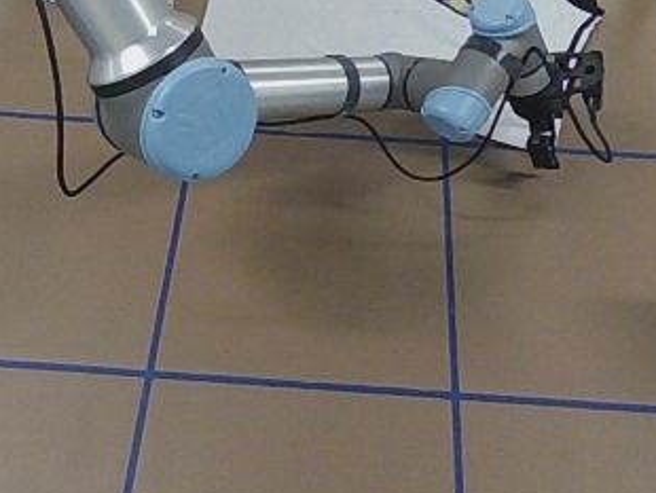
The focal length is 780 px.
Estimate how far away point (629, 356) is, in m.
1.039
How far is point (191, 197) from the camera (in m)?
1.180
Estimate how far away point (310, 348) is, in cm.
104.6
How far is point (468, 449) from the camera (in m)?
0.971
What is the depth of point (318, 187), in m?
1.193
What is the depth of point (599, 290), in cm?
109.3
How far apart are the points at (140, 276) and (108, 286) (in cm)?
4.6
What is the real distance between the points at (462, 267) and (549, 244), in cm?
13.8
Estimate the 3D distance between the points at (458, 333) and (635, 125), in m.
0.487
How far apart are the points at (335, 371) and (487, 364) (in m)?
0.202
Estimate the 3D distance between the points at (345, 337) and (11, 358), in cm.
44.5
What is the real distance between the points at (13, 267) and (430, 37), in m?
0.778
